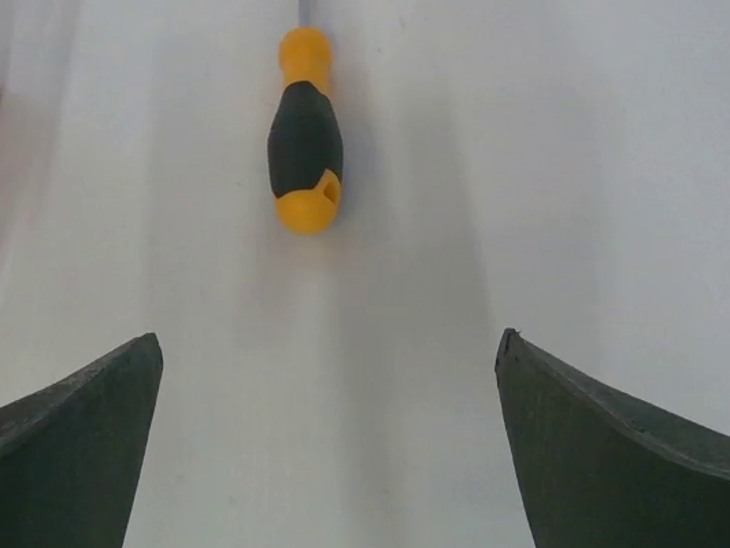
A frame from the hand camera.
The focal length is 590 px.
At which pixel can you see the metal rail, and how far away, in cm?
no metal rail visible

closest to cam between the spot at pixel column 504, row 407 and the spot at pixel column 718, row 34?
the spot at pixel column 504, row 407

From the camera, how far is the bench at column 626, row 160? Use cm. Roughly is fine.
25 centimeters

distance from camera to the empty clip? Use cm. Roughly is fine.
not in the image

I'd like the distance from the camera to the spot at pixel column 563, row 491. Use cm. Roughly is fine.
11 centimeters

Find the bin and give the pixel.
no bin in view

